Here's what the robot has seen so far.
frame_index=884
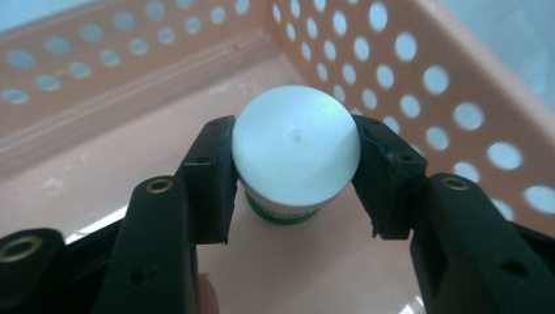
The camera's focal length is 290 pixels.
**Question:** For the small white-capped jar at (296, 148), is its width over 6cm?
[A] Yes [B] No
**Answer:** B

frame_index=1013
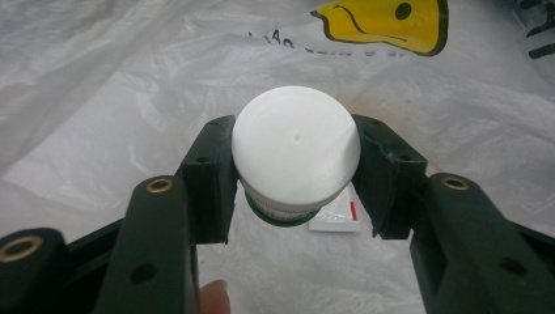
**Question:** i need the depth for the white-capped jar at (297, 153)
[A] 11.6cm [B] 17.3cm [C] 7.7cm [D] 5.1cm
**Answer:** C

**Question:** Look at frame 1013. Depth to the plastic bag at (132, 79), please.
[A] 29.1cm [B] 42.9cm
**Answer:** A

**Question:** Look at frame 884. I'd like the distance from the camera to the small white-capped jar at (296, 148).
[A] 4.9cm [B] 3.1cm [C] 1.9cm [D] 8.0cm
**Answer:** D

